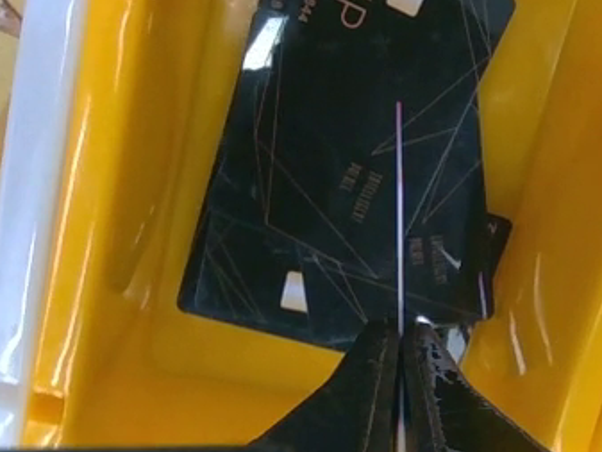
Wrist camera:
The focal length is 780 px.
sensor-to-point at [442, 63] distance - 20.3 cm
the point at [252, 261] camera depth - 22.3 cm
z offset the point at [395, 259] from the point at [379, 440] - 13.3 cm
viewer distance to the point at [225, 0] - 21.1 cm
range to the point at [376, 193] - 21.4 cm
